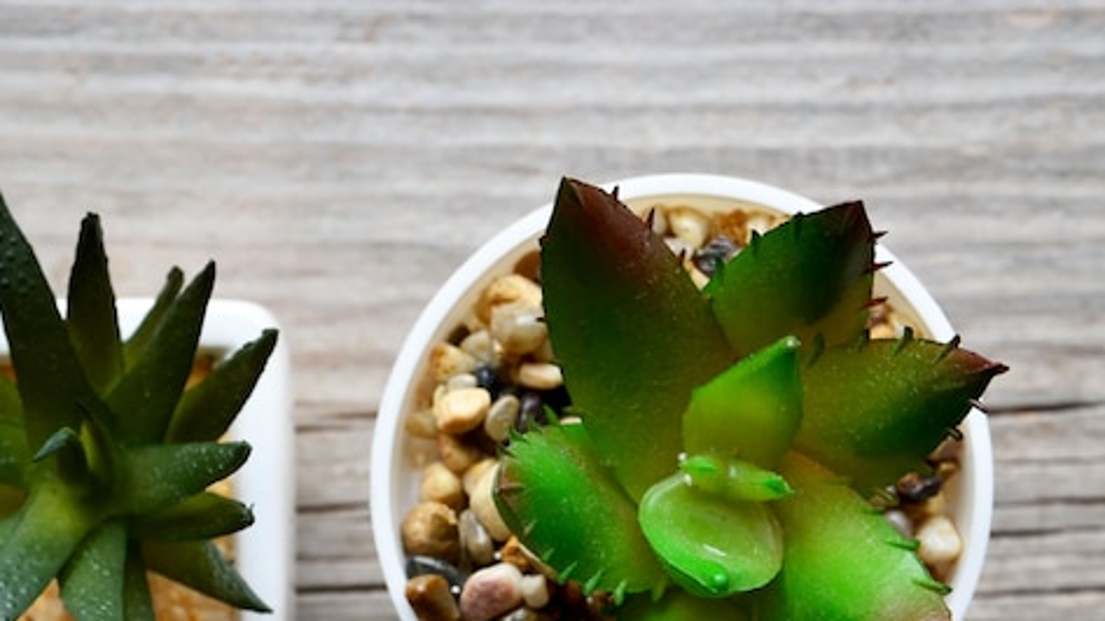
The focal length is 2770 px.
- Is the pointed leaf at pixel (624, 330) at a shallower depth than the ceramic planter at pixel (405, 493)? Return a boolean.
- True
- Tell me the distance from the viewpoint to the green succulent plant at pixel (734, 461).
- Roughly 13 in
- how far away is the green succulent plant at pixel (734, 461) from point (255, 276)
- Roughly 4 in
- Estimate the camera's range to point (255, 276).
- Roughly 17 in
- what is distance of point (463, 96) to the camera
- Roughly 17 in
- What's the range from the camera to point (968, 524)?
- Roughly 15 in
- What's the distance between the pointed leaf at pixel (624, 330) and point (463, 96)?
- Roughly 4 in
- how far away is point (316, 52) from the camera in this shot
- Roughly 17 in
